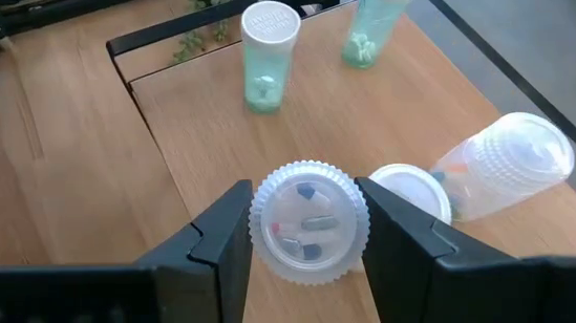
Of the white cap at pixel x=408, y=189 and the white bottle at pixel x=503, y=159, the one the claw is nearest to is the white cap.
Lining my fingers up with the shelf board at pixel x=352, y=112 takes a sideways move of 1.4 in to the right.
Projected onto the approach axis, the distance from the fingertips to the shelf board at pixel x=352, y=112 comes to 4.0 in.
